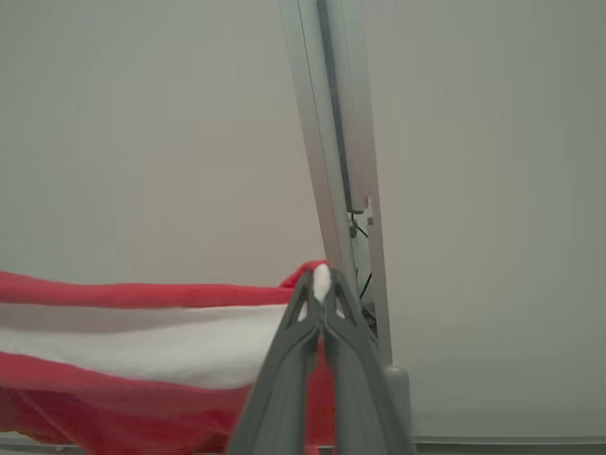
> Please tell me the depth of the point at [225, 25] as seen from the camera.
34.3 centimeters
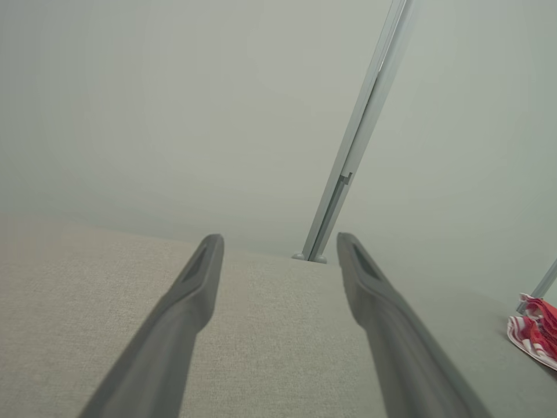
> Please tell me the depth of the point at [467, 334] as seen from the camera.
40.4 centimeters
